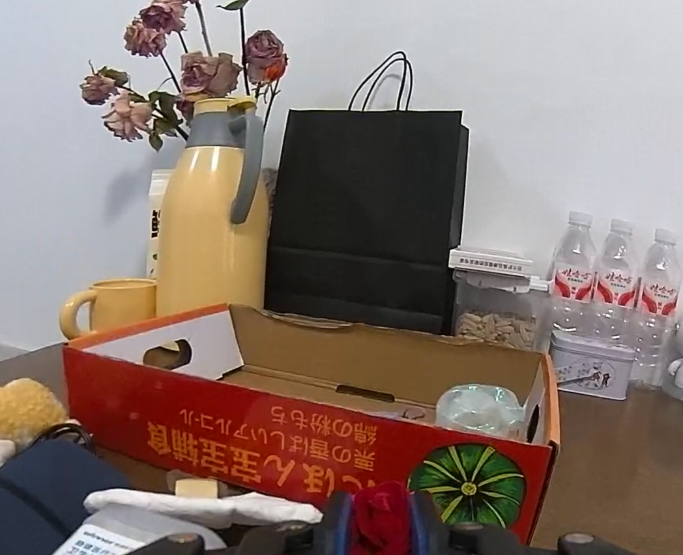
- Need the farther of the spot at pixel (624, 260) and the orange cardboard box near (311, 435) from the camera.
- the spot at pixel (624, 260)
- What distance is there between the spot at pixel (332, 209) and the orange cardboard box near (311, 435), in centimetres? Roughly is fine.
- 47 cm
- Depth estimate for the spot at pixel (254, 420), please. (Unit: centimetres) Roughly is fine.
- 27 cm
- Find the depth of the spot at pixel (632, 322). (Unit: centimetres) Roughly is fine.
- 61 cm
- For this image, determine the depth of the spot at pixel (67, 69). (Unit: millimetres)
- 1001 mm
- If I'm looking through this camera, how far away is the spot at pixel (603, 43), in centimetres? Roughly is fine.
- 65 cm
